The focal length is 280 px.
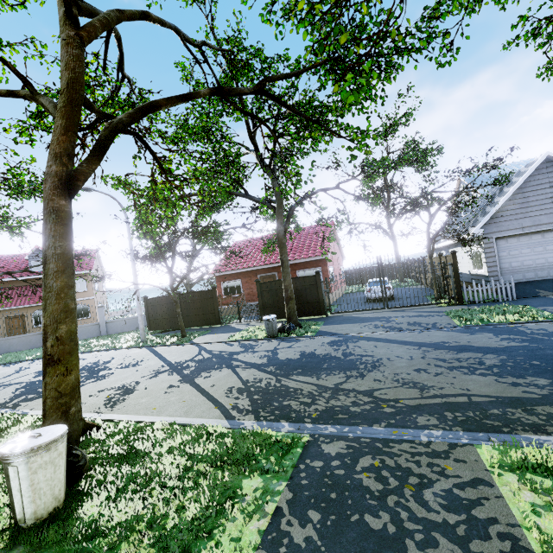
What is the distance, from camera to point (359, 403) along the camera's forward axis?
5383 millimetres

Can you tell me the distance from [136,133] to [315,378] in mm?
7365

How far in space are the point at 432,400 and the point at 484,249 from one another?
13.1 metres

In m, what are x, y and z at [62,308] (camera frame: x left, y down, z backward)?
(3.99, 0.60, -5.16)

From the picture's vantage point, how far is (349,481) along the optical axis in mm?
3344

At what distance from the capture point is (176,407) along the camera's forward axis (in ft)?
21.1

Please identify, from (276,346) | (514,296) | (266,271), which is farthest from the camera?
(266,271)

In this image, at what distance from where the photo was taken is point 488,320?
10.2 meters

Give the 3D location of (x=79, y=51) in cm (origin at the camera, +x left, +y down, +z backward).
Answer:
(402, -458, -562)

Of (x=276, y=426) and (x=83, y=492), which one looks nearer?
(x=83, y=492)

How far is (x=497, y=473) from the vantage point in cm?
314

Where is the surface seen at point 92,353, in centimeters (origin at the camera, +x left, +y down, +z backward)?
(1018, 429, -1533)

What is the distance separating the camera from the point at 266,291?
1697cm

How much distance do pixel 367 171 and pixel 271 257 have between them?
9728 millimetres

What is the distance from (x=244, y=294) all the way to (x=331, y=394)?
18.2 meters

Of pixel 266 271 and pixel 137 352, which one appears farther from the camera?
pixel 266 271

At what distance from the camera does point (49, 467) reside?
3375 millimetres

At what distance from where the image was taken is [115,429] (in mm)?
5629

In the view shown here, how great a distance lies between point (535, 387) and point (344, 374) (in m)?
3.59

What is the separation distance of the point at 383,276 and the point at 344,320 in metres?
3.34

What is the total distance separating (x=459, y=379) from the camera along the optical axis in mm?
5762

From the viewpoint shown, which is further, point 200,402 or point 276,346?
point 276,346

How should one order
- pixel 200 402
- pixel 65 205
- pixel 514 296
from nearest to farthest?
pixel 65 205
pixel 200 402
pixel 514 296
